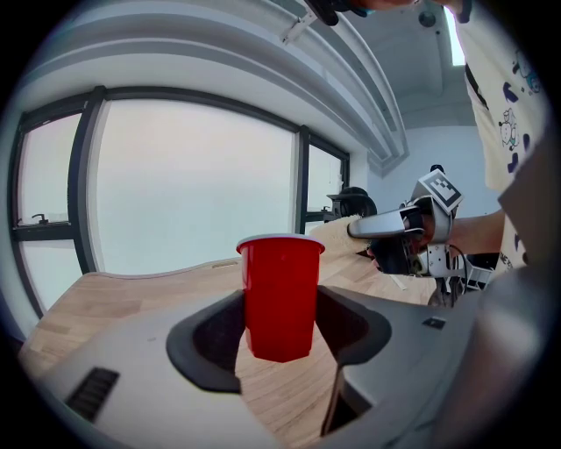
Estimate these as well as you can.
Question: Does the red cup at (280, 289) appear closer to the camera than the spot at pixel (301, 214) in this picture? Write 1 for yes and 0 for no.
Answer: 1

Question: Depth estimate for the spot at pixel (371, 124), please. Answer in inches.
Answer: Its depth is about 44.4 in.

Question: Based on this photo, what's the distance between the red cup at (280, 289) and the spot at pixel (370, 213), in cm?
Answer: About 73.4 cm.

